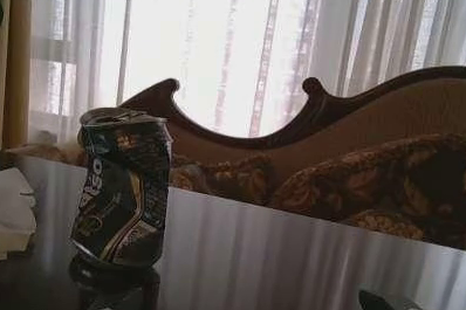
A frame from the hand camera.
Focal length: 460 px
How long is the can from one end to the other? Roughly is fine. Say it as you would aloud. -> ninety-eight millimetres
